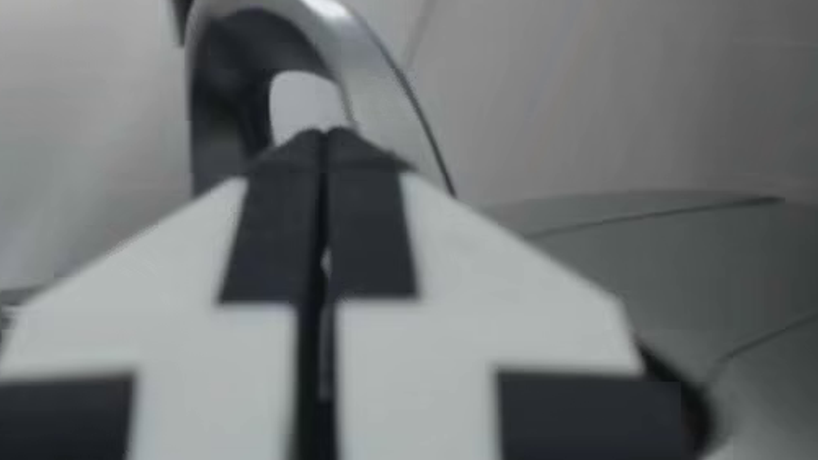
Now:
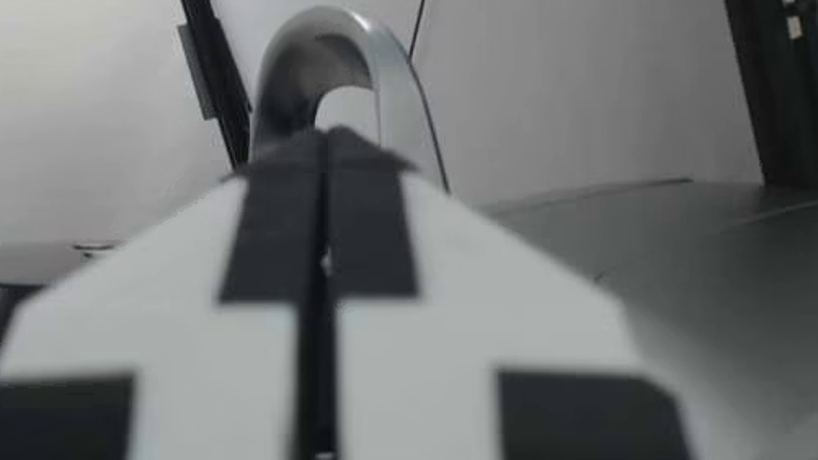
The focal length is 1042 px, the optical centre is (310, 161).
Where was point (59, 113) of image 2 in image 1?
[14, 27]
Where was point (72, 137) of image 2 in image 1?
[27, 56]
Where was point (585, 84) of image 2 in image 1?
[650, 69]
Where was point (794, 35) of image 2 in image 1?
out of view
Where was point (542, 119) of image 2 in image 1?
[588, 102]
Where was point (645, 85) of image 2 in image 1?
[732, 82]
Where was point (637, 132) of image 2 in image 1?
[711, 135]
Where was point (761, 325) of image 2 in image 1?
out of view
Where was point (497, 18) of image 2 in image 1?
out of view
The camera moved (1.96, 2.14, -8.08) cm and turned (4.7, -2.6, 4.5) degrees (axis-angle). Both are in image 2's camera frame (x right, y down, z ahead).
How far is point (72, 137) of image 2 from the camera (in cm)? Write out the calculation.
Same point in image 1: (27, 56)
Lens distortion: small
Corrected for the turn = (27, 56) rotated by (-4.7, 2.6, -4.5) degrees = (74, 163)
Parallax in y = 163 - 137 = 26 px
Pixels from centre = 163 - 161 = 2 px
Depth = (focal length * move down - pixels from centre * move ahead) / parallax = (1042 * 2.14 - 2 * (-8.08)) / 26 = (2229.88 - (-16.16)) / 26 = 2246.04 / 26 = 86.4 cm
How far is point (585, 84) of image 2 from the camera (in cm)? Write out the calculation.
Same point in image 1: (650, 69)
Lens distortion: small
Corrected for the turn = (650, 69) rotated by (-4.7, 2.6, -4.5) degrees = (696, 125)
Parallax in x = 696 - 585 = 111 px
Pixels from centre = 696 - 310 = 386 px
Depth = (focal length * move right - pixels from centre * move ahead) / parallax = (1042 * 1.96 - 386 * (-8.08)) / 111 = (2042.32 - (-3118.88)) / 111 = 5161.2 / 111 = 46.5 cm
